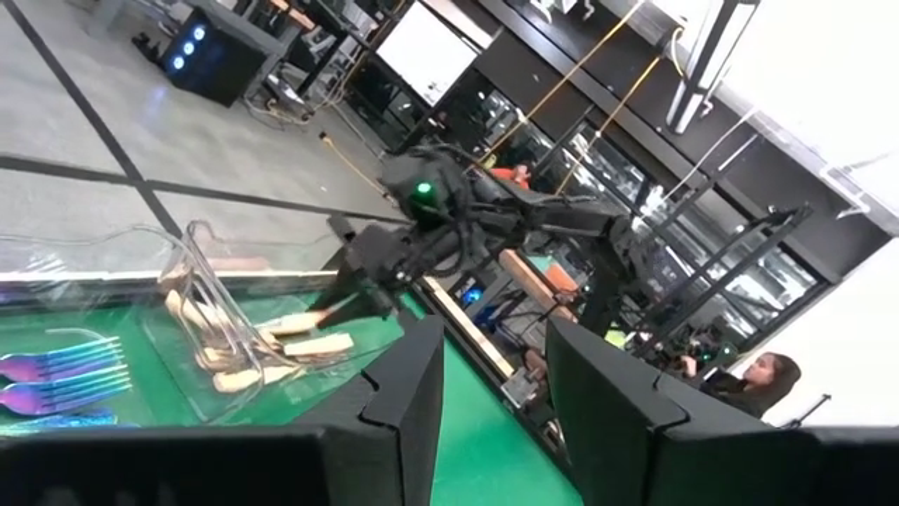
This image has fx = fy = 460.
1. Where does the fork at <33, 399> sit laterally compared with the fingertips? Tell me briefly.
Close to 279 mm left.
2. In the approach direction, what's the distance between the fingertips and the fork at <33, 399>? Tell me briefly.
About 141 mm, forward only.
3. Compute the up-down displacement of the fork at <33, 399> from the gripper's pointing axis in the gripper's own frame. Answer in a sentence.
Move 128 mm down.
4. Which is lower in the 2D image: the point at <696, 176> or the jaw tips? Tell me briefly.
The jaw tips are lower in the 2D image.
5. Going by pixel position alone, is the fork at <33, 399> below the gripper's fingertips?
Yes.
